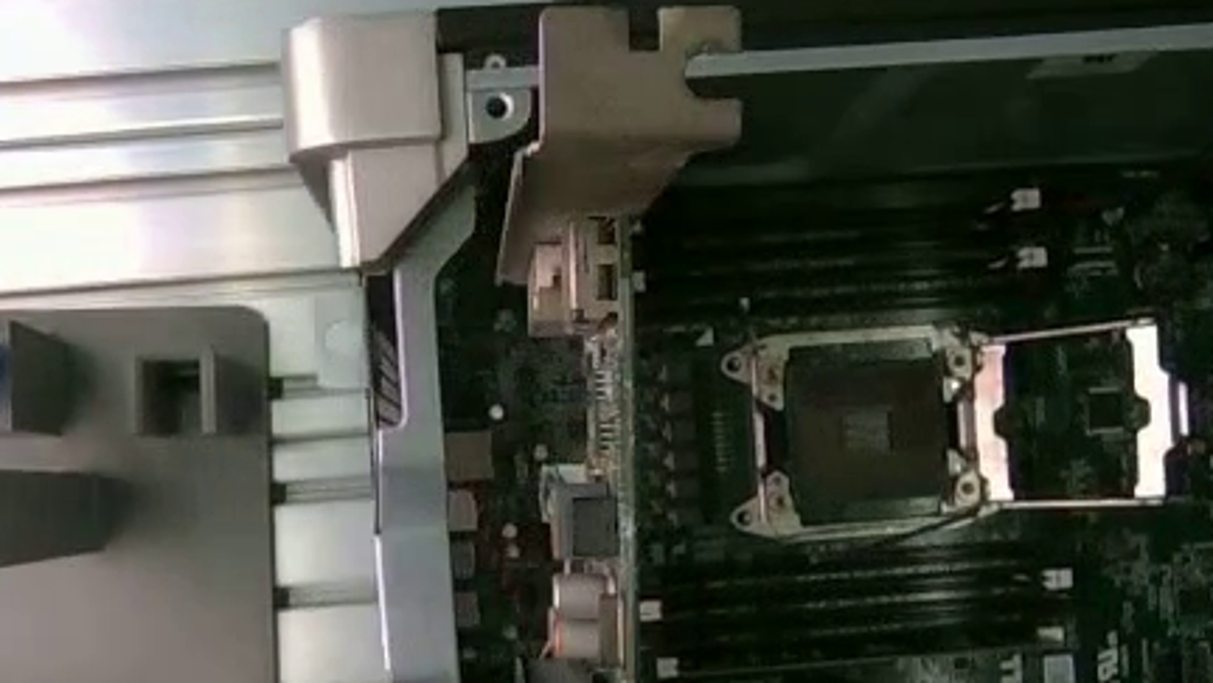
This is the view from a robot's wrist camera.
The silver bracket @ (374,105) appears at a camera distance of 251 mm.
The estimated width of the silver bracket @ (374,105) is 41 mm.
